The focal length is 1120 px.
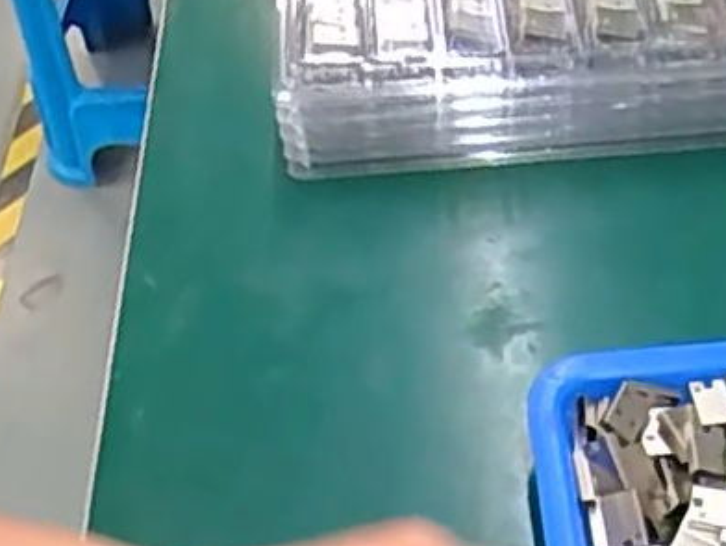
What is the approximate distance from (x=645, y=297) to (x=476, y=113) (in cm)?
10.0

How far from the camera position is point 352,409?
1.279 feet

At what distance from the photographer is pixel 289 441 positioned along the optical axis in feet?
1.257

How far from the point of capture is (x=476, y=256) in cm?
43.5

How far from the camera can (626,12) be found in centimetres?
45.4

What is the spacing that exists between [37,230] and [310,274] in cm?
128.0

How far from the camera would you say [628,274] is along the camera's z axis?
0.445 metres

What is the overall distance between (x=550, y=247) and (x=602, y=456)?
124mm

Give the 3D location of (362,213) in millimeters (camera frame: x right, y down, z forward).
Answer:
(0, -24, 458)

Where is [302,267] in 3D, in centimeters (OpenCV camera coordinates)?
(-2.2, -0.2, 43.2)

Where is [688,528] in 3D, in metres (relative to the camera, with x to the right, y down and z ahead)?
(0.096, 0.075, 0.321)

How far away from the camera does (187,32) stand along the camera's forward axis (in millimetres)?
574

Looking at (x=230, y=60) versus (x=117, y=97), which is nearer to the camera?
(x=230, y=60)

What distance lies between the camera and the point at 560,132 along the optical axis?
0.454m

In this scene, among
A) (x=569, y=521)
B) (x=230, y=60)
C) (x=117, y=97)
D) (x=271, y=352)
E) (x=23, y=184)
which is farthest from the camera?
(x=23, y=184)

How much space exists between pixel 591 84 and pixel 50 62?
1186 millimetres

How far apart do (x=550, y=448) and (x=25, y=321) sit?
3.958 feet

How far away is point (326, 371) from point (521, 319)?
0.243ft

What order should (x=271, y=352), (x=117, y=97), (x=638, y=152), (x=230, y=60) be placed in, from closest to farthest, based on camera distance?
(x=271, y=352)
(x=638, y=152)
(x=230, y=60)
(x=117, y=97)

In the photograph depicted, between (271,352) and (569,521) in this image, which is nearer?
(569,521)

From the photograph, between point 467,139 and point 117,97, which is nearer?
point 467,139

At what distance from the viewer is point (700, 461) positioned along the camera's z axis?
331mm

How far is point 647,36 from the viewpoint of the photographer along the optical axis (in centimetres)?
44.7
